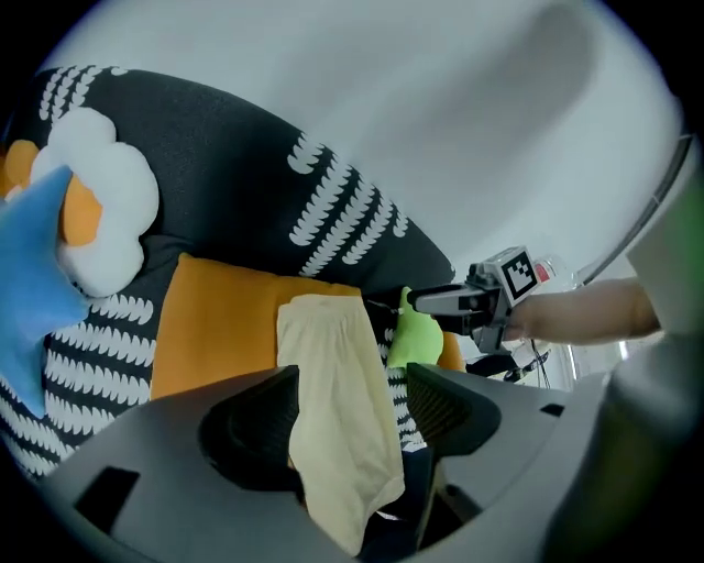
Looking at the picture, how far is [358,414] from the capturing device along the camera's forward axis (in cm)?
20.6

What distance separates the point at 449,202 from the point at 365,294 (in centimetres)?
36.6

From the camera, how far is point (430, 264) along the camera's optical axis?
0.54 m

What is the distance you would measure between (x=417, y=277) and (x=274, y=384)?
0.55 meters

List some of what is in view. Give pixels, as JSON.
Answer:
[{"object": "shorts", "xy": [336, 407]}]

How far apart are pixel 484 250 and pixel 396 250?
453mm

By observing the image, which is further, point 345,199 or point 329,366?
point 345,199

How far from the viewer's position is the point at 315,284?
34.2cm

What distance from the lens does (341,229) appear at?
0.34 m

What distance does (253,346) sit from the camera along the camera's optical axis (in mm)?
214

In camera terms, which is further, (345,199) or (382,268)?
(382,268)

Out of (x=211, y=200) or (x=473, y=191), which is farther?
(x=473, y=191)

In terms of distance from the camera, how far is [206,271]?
0.22 meters

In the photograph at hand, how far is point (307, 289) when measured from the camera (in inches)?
12.69

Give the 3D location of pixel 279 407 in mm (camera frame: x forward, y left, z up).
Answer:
(65, 35, -61)

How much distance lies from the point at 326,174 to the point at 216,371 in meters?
0.35

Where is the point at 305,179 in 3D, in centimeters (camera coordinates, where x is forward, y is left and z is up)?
(25.5, 8.2, 17.6)

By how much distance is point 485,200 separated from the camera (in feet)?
1.23
